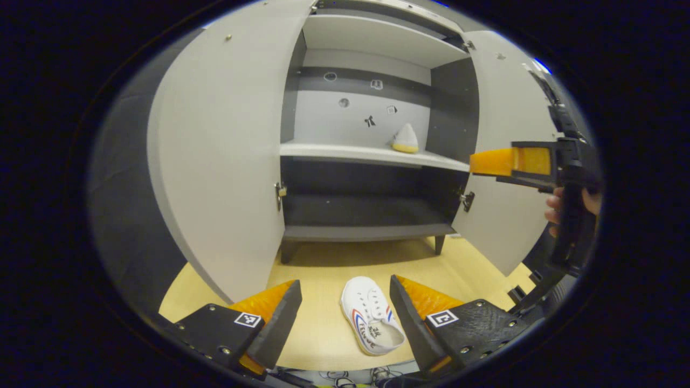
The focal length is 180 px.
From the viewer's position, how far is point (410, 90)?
0.472 metres

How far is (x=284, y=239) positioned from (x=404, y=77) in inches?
26.96

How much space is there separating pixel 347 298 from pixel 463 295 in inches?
12.47

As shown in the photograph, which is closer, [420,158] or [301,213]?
[420,158]

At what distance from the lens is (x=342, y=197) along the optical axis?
1.801 ft

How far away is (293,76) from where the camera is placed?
33.3 centimetres

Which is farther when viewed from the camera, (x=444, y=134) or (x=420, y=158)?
(x=444, y=134)

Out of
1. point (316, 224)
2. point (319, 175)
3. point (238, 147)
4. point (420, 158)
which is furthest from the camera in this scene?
point (319, 175)

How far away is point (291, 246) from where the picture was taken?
411 mm

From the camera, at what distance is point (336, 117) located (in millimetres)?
492

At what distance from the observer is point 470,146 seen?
0.344m

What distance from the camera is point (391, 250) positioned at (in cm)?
49.4

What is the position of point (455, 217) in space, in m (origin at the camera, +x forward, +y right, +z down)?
(0.397, 0.302, 0.067)

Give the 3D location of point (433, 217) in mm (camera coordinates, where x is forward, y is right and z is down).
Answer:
(457, 260, 74)

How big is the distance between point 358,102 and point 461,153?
0.360 m

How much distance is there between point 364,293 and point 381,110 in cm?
58.9

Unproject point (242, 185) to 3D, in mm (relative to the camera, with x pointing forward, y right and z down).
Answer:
(172, -117, -14)

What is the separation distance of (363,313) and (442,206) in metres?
0.402

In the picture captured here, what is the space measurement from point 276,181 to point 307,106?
0.328 m

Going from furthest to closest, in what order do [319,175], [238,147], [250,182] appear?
[319,175]
[250,182]
[238,147]

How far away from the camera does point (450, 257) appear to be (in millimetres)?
456

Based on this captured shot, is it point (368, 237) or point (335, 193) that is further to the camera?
point (335, 193)

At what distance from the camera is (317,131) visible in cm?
50.4
